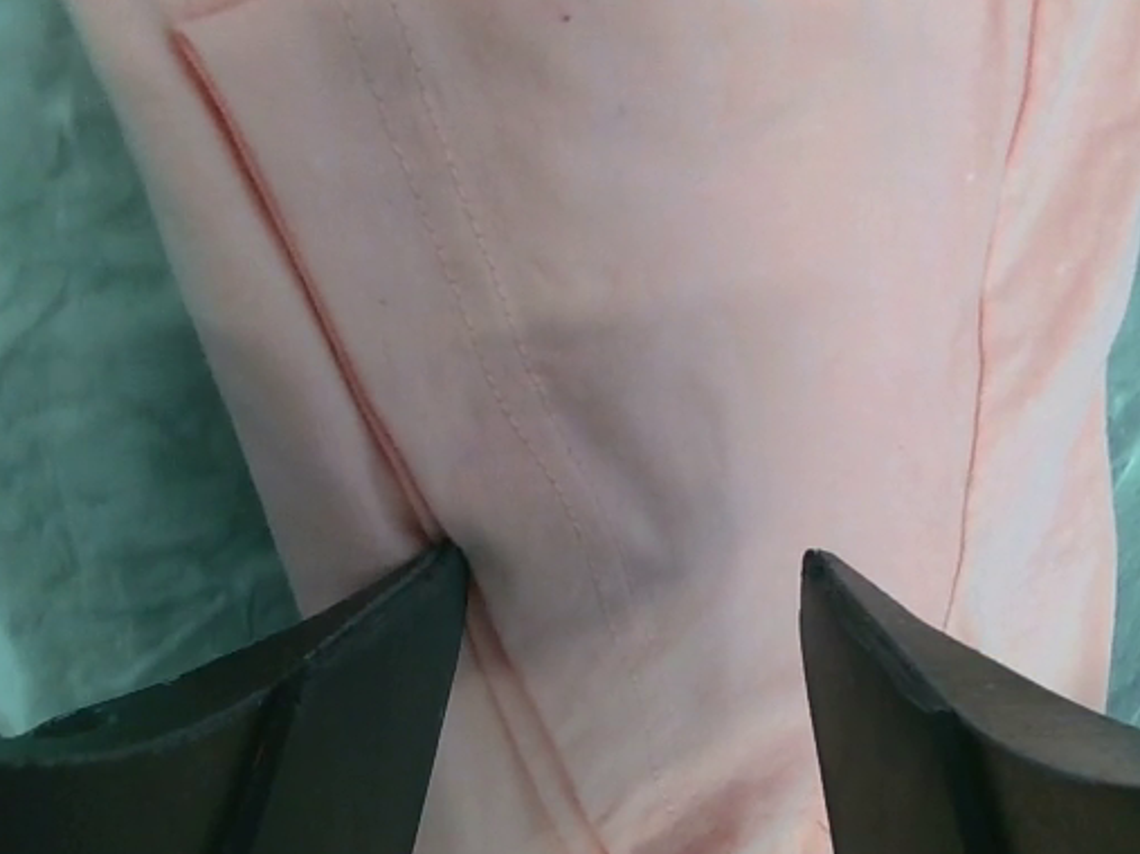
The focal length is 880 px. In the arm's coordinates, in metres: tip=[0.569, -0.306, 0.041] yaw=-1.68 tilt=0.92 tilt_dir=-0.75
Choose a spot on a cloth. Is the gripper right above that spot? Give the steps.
Cloth: pixel (646, 259)
Spot straight below the gripper: (573, 544)
Offset right in the image ≈ 0.014 m
Offset up in the image ≈ 0.052 m
Image right, in the arm's axes = (cos(yaw), sin(yaw)) = (cos(-1.68), sin(-1.68)) = (-0.109, -0.994)
Image up, in the arm's axes = (-sin(yaw), cos(yaw)) = (0.994, -0.109)
Move = offset right × image right + offset up × image up = 0.014 × (-0.109, -0.994) + 0.052 × (0.994, -0.109) = (0.050, -0.020) m
Goal = tip + move = (0.569, -0.306) + (0.050, -0.020) = (0.619, -0.326) m
Length of the move = √(0.050² + (-0.020)²) = 0.054 m
Lined up (within 0.02 m)? 0.054 ≥ 0.02, so no
